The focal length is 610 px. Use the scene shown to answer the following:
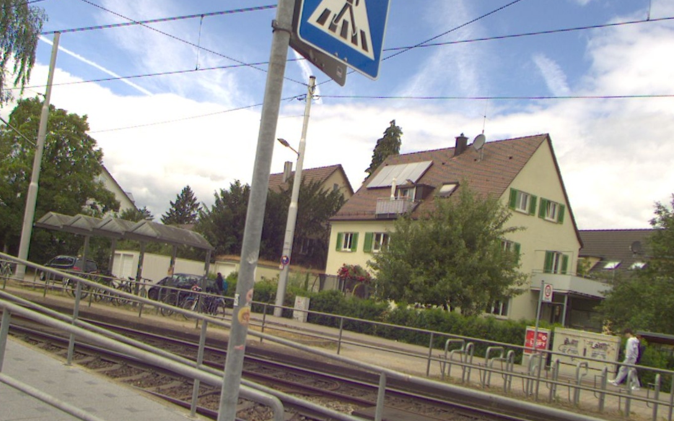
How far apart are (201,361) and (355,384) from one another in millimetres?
2849

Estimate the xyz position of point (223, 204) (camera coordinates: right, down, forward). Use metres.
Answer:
(-8.17, -0.43, 43.49)

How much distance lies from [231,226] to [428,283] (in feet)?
63.2

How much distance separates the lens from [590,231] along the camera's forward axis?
5626 cm

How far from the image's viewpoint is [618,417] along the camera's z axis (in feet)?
34.9

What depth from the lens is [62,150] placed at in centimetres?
4498

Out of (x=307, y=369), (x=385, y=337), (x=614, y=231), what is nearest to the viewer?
(x=307, y=369)

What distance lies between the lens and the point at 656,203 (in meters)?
28.4

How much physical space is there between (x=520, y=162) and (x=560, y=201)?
382 cm

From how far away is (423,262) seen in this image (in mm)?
28376

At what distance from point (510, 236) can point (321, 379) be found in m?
25.4

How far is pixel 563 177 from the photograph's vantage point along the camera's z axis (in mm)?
37471

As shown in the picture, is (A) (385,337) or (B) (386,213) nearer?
(A) (385,337)

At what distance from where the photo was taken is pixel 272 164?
8.96 feet

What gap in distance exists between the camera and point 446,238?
2859 centimetres

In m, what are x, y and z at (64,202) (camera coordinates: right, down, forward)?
(-19.88, -0.58, 42.93)

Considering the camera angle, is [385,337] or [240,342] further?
[385,337]

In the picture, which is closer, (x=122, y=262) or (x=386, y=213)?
(x=386, y=213)

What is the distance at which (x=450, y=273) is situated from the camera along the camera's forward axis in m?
27.5

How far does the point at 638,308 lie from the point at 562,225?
851cm

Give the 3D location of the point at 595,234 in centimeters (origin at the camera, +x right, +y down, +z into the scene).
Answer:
(2207, 209, 5563)

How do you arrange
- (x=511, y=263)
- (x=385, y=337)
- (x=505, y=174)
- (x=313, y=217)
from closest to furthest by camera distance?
(x=385, y=337), (x=511, y=263), (x=505, y=174), (x=313, y=217)

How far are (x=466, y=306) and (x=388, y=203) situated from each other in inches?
497
